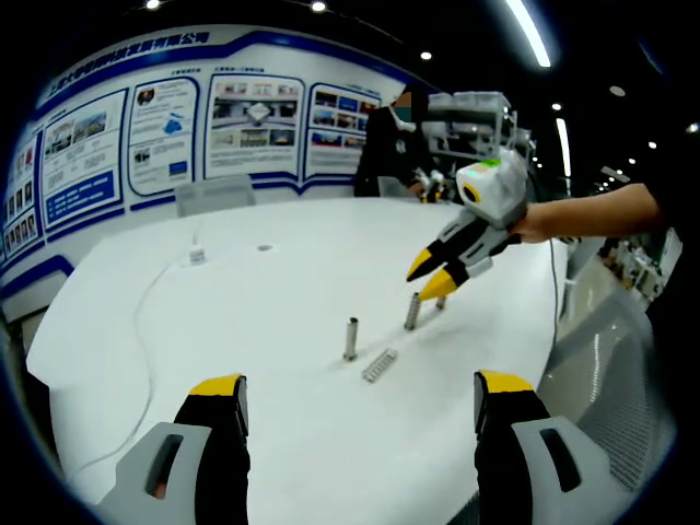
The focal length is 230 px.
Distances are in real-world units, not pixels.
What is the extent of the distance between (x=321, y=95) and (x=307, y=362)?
2.578m

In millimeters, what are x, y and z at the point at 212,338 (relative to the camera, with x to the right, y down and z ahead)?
(-195, 95, 258)

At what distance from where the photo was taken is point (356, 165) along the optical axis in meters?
2.597

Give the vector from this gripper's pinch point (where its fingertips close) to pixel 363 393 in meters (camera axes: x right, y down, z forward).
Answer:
(0.003, 0.074, 0.105)

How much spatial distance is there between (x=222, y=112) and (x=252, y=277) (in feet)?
6.626

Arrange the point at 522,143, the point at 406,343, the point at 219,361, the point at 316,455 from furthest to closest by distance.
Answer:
the point at 522,143, the point at 406,343, the point at 219,361, the point at 316,455

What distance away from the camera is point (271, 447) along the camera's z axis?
14.9 cm

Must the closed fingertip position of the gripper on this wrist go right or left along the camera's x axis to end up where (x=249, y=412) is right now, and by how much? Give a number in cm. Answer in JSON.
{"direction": "left", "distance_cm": 10.9}

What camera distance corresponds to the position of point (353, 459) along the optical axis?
14.9cm

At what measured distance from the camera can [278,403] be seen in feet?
0.641

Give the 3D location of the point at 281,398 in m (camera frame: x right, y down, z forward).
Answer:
(-0.078, 0.134, 0.201)

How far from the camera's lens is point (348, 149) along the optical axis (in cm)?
243.0

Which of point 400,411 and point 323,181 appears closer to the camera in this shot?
point 400,411

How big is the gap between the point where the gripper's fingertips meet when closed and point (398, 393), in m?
0.137

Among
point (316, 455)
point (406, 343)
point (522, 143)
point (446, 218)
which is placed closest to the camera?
point (316, 455)

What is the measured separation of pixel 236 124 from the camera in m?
1.599

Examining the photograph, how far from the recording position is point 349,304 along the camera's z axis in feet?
1.207

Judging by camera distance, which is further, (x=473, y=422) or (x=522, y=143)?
(x=522, y=143)

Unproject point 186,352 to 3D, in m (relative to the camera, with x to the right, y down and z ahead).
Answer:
(-0.220, 0.110, 0.224)

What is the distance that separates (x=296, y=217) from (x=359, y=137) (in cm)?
211.5

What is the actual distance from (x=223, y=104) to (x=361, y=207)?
67.53 inches

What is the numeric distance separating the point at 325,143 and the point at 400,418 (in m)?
2.562

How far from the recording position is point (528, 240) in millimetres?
243

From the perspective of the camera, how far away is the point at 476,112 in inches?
72.71

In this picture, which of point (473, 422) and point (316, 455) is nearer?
point (316, 455)

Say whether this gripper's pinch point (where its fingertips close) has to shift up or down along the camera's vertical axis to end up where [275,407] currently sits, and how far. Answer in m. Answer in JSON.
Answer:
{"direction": "down", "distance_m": 0.081}

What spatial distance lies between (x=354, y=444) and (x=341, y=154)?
8.795ft
